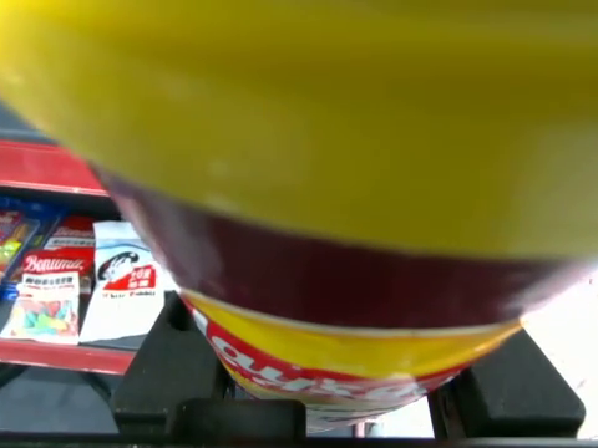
**Question:** Could you estimate how far the spot at pixel (35, 198) is from the camera in centimetres? A rough figure will do. Number only.
**Answer:** 81

**Question:** So is the spot at pixel (72, 177) further from the camera than 50 cm, would you say? Reply YES or NO.
**Answer:** NO

**Question:** Range to the spot at pixel (36, 163) in centimetres? A rough figure will do. Number only.
**Answer:** 35

**Question:** need distance the spot at pixel (13, 310) to the spot at pixel (37, 273)
[centimetres] A rough figure will do. Number only.
**Answer:** 7

**Question:** Distance from camera to the spot at pixel (37, 273): does it exceed 30 cm? Reply YES or NO.
**Answer:** YES

**Question:** How far is the spot at pixel (13, 310) from where the picture was taken in centimetres? A rough figure will do. Number only.
**Answer:** 67

